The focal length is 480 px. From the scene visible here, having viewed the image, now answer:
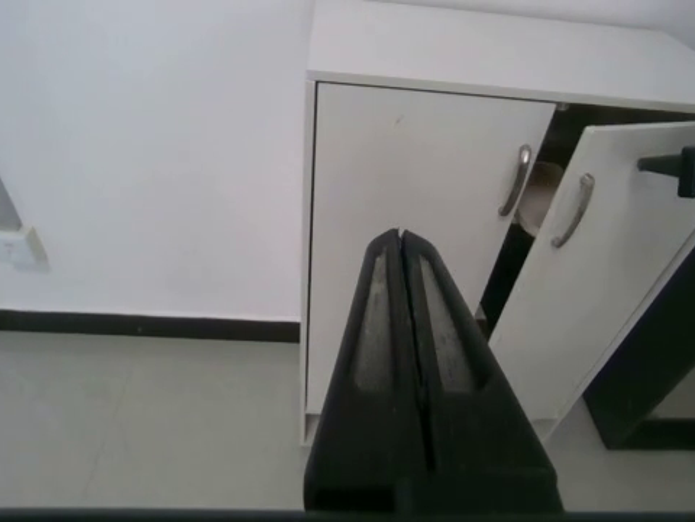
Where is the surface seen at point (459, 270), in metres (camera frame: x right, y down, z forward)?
(0.106, 0.009, 0.445)

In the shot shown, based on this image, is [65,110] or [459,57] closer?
[459,57]

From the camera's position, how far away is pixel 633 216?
410mm

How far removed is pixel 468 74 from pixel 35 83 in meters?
0.471

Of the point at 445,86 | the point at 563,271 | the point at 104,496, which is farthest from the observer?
the point at 104,496

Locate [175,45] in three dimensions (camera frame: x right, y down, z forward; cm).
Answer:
(-17.9, -22.5, 50.2)

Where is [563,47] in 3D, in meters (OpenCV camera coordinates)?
(0.192, -0.190, 0.415)

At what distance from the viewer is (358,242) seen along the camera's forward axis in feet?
1.351

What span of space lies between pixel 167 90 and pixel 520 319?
46.1 cm

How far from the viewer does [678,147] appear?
14.35 inches

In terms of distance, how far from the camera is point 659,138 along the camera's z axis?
14.11 inches

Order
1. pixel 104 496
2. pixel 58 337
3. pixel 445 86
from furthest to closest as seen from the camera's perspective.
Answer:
1. pixel 58 337
2. pixel 104 496
3. pixel 445 86

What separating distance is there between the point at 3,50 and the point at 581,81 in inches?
22.13

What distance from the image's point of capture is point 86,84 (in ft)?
1.729

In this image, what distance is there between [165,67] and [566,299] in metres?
0.490

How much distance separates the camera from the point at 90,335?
0.798m

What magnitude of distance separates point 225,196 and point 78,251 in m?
0.242

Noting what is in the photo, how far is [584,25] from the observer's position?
482 mm

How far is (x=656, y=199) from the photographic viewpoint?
0.399 metres

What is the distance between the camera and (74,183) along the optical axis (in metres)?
0.608

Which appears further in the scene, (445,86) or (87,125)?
(87,125)

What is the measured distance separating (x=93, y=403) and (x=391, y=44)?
662 millimetres

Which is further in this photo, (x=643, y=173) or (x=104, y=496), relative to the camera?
(x=104, y=496)
